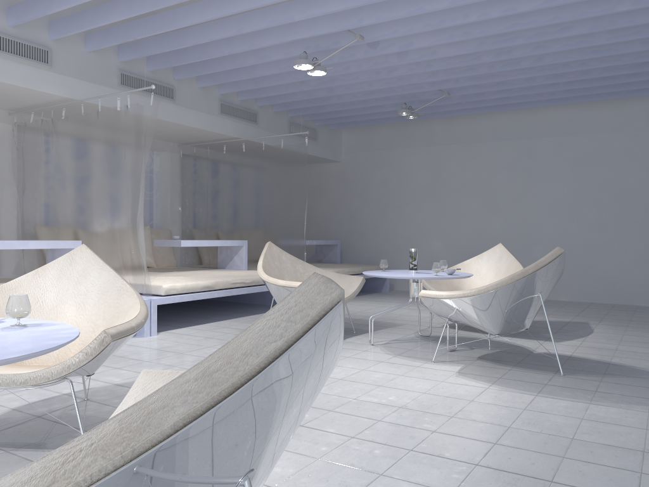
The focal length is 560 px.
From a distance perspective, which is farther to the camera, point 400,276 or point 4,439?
point 400,276

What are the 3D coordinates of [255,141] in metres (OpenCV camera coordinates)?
(-0.88, -1.29, 7.15)

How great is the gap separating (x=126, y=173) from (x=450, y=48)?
3047 millimetres

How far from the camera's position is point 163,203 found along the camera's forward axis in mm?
7322

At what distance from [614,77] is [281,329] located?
642cm

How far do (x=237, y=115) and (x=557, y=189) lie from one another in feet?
13.8

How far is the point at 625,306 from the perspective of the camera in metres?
6.71

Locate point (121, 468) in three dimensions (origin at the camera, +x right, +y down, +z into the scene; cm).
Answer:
(-20, 23, 56)

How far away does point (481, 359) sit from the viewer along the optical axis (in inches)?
146

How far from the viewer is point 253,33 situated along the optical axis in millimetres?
4941

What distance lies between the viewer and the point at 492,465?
1.99 meters

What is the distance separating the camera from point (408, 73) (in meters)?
5.68

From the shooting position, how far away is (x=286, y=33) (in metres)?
4.76

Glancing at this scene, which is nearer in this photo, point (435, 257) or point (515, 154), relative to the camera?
point (515, 154)

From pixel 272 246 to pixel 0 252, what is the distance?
2759 mm

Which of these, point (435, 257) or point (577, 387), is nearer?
point (577, 387)

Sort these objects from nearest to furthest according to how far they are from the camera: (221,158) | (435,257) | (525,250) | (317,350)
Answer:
(317,350) → (221,158) → (525,250) → (435,257)

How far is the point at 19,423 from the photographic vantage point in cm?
238

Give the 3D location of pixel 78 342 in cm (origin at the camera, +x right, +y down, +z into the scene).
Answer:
(-107, 43, 244)

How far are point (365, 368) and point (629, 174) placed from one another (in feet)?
17.0

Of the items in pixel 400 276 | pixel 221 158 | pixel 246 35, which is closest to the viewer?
pixel 400 276

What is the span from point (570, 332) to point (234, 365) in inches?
188

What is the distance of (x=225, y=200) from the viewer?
6951mm
